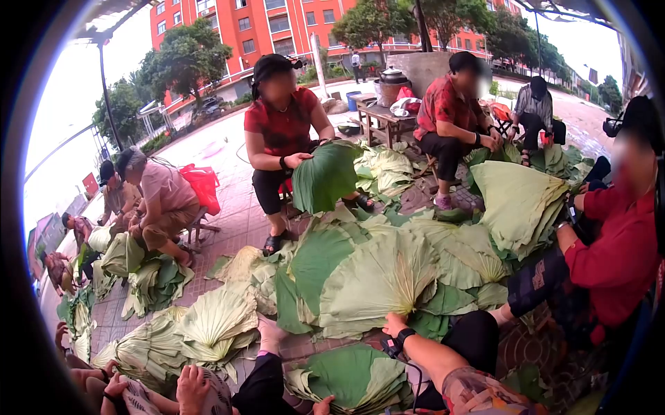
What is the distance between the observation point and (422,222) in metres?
0.95

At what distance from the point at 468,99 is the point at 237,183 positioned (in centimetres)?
214.5

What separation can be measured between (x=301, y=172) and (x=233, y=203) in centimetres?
117.1

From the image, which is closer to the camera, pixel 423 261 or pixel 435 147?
pixel 423 261

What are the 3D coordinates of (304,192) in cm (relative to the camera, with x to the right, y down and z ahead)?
(-16.5, -5.2, 80.5)

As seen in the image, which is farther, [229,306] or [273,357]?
[229,306]

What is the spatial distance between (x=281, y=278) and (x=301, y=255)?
0.15 metres

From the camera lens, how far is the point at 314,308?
2.602ft

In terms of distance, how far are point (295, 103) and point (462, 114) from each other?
0.91 m

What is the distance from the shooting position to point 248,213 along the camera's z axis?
1512 millimetres

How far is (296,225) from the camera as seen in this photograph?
1308 millimetres

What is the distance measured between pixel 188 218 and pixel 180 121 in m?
7.11

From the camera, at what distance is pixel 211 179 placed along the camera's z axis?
4.197 feet

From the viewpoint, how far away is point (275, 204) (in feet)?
3.50

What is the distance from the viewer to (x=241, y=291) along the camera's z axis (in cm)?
88.4

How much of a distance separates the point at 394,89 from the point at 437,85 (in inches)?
29.69

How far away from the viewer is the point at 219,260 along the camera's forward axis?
1.14 metres

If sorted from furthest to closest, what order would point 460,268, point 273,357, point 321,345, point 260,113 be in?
point 260,113 → point 460,268 → point 321,345 → point 273,357

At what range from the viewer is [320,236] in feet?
3.49

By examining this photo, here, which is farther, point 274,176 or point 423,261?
point 274,176

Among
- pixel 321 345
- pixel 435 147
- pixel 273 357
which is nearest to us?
pixel 273 357

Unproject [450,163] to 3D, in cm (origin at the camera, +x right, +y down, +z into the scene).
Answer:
(50.9, -21.2, 95.7)

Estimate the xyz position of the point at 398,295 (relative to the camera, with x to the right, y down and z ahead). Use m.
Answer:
(0.189, 0.333, 0.729)
